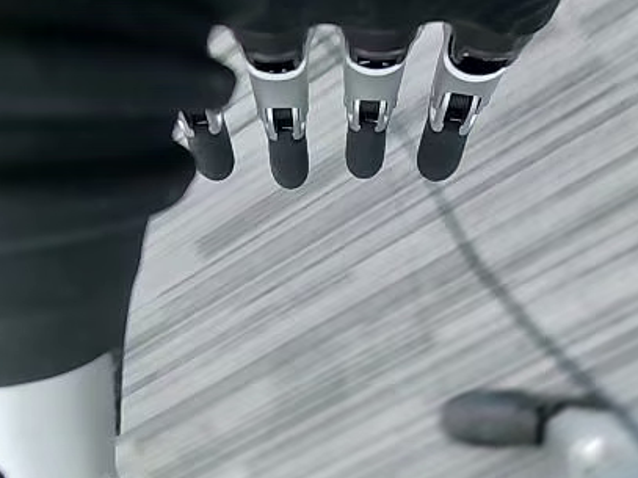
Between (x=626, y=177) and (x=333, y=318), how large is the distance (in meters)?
0.37

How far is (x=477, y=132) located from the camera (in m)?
0.65

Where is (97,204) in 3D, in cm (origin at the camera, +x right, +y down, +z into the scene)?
(-2.5, -0.4, 5.5)

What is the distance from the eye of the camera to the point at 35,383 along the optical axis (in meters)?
0.06

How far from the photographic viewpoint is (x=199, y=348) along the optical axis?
658 millimetres

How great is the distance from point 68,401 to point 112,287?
0.056ft

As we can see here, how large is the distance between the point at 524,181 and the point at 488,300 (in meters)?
0.15

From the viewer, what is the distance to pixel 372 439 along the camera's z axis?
0.60 metres

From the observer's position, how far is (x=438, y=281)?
624 mm

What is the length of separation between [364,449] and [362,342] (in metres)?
0.13

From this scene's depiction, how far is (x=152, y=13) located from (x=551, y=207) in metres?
0.63

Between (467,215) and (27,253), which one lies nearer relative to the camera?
(27,253)

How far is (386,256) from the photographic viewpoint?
63.9cm

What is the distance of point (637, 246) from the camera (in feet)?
1.96

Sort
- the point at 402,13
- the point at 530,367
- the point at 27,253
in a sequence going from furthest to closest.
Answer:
the point at 530,367
the point at 402,13
the point at 27,253

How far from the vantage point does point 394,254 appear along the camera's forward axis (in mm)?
638

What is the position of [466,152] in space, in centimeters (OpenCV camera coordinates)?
(17.9, -10.4, 64.5)

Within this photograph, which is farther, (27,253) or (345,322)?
(345,322)

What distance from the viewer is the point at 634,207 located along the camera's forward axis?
606 mm

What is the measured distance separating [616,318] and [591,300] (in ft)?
0.10

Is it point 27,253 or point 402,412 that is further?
point 402,412

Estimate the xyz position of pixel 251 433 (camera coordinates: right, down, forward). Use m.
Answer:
(-0.088, 0.255, 0.627)

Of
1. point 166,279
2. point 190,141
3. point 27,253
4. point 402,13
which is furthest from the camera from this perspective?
point 166,279
